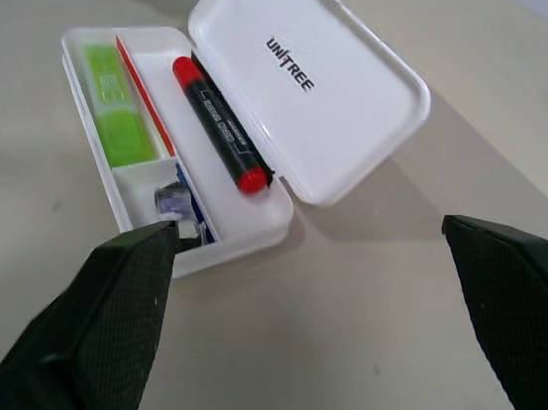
<question>What distance is the red marker located at (x=221, y=126) from the camera at? Reply in plain English.</question>
<answer>From the lens, the red marker located at (x=221, y=126) is about 0.241 m away.</answer>
<question>Need the closer of point (x=74, y=308) and the green marker located at (x=118, y=110) to the camera. Reply in plain English.</question>
<answer>In this photo, of point (x=74, y=308) and the green marker located at (x=118, y=110), the one closer to the camera is point (x=74, y=308).</answer>
<question>Check whether the distance from the camera to the case located at (x=345, y=110) is below 0.3 m. Answer yes or no.</question>
<answer>yes</answer>
